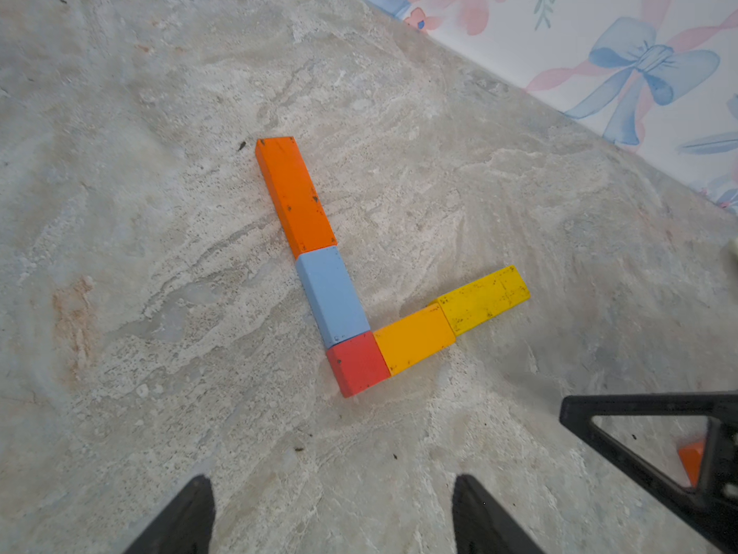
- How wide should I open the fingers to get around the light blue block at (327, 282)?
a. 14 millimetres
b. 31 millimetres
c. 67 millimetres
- b
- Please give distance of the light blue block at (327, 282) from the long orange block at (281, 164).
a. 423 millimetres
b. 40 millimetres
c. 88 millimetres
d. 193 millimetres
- c
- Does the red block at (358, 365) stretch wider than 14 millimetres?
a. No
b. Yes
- b
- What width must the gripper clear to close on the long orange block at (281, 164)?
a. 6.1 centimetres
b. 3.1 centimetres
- b
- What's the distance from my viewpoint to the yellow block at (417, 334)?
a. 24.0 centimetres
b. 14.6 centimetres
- a
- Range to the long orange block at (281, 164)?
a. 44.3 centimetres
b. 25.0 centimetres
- b
